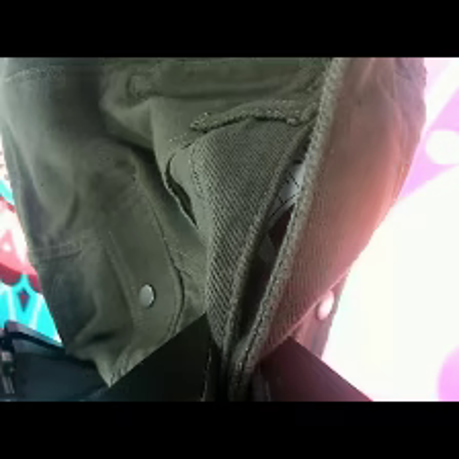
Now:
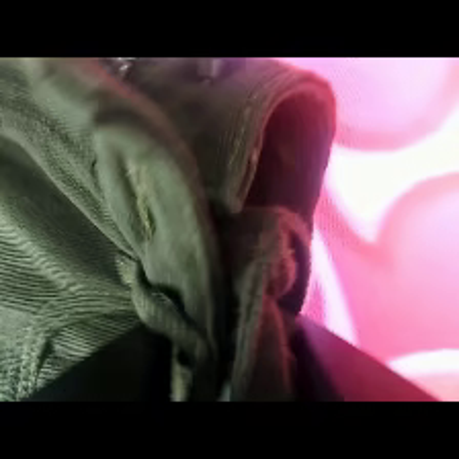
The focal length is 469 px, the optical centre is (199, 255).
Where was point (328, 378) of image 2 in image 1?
on the gripper
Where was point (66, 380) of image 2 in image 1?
on the gripper
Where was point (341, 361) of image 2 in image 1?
on the gripper
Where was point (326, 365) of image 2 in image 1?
on the gripper
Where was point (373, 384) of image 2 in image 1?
on the gripper
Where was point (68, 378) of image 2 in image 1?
on the gripper
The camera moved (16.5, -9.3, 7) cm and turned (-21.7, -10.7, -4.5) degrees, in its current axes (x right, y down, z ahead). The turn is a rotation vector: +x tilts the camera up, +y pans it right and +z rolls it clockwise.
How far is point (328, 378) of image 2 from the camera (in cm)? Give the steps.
In image 1: it moves with the camera, so can't triangulate
Depth ≈ 11.3 cm
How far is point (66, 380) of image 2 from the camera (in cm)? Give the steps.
In image 1: it moves with the camera, so can't triangulate
Depth ≈ 10.7 cm
